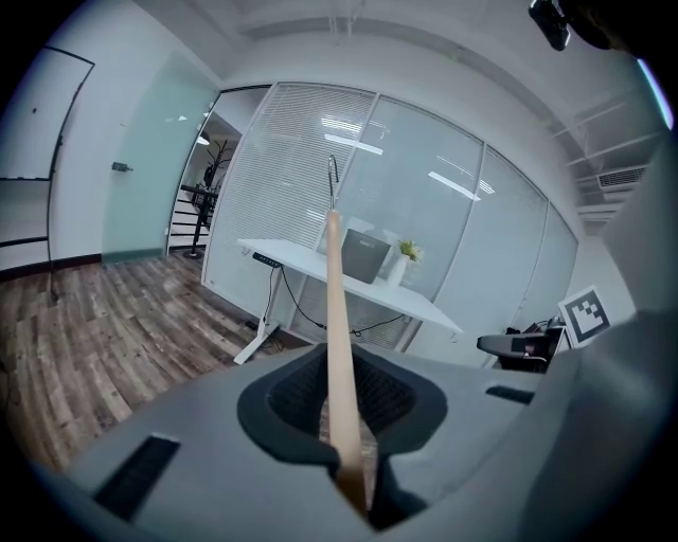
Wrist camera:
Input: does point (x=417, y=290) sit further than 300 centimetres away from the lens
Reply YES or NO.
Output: NO
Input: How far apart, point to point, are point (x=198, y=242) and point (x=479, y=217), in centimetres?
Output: 380.6 centimetres
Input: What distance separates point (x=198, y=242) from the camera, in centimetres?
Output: 222.8 centimetres
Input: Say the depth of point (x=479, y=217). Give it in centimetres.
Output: 111.0 centimetres
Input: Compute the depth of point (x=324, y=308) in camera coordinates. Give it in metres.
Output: 1.333 metres
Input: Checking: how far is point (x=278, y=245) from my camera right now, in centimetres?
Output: 94.6 centimetres
